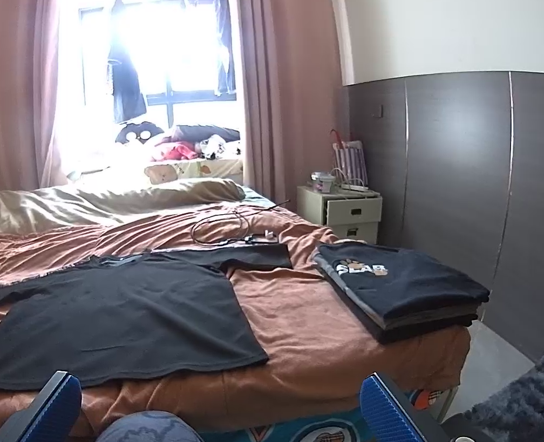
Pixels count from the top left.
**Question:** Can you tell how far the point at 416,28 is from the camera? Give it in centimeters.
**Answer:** 162.2

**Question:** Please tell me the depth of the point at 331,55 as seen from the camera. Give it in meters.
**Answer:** 2.197

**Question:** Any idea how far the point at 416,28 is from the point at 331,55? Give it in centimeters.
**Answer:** 70.8

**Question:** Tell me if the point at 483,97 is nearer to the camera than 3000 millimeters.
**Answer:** yes

